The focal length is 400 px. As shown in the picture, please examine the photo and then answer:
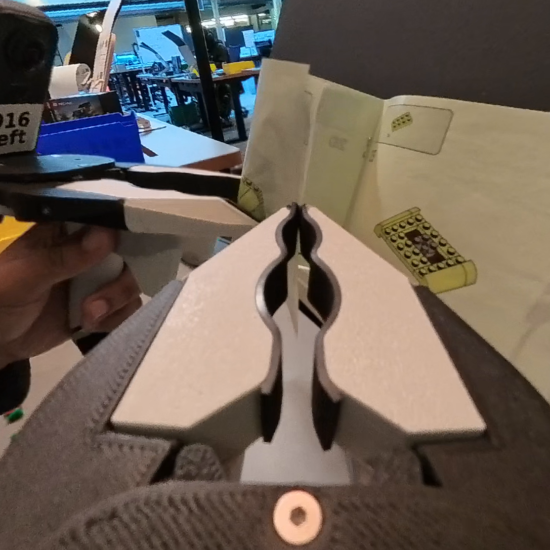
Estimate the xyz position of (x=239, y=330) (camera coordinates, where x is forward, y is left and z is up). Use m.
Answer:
(0.084, 0.007, -0.011)

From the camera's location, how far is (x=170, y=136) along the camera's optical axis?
1169mm

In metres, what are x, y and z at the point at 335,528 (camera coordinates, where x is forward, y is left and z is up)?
(0.052, -0.008, -0.031)

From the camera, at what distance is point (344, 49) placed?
0.744ft

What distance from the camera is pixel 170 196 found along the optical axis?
0.19 m

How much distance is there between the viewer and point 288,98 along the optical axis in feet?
0.53

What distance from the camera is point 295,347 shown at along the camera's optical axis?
404mm

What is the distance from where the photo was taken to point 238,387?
7.3 cm

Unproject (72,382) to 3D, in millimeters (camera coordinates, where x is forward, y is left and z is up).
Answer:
(76, 36, -18)

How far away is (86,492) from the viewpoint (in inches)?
2.38

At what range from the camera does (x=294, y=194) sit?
0.562ft

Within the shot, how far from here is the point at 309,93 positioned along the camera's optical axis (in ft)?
0.52
